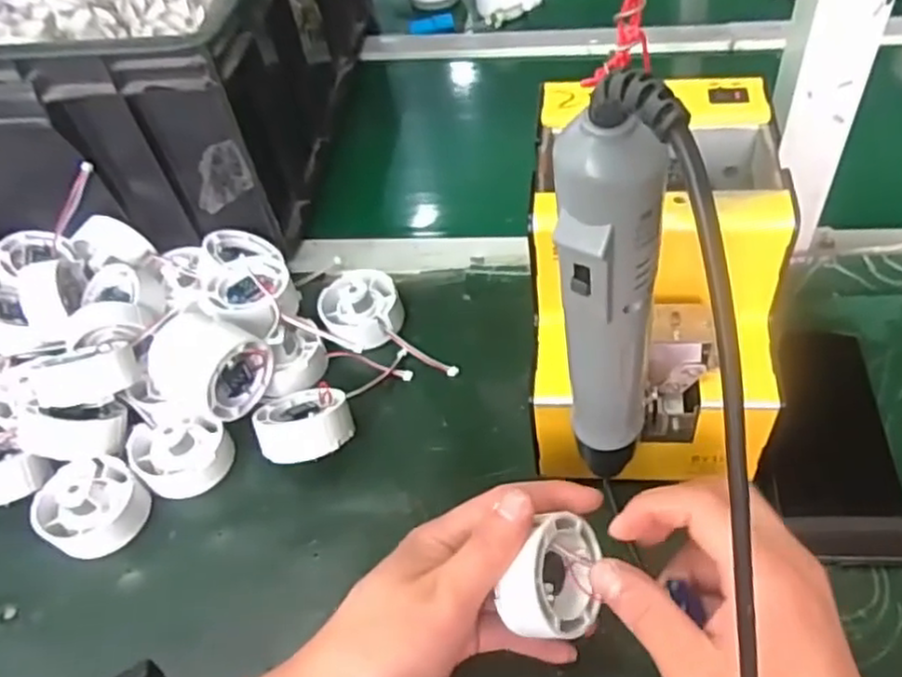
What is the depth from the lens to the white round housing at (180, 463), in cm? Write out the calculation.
Edge pixels: (126, 456), (235, 456)
True size across the view ≈ 6.6 cm
Size in pixels = 235 − 126 = 109 px
Focal length ≈ 710 px
Depth = focal length × true size / size in pixels = 710 × 6.6 / 109 = 43.0 cm
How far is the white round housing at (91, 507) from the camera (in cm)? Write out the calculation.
Edge pixels: (49, 543), (127, 465)
True size across the view ≈ 6.4 cm
Size in pixels = √((127 − 49)² + (543 − 465)²) = 110 px
Depth = focal length × true size / size in pixels = 710 × 6.4 / 110 = 41.3 cm
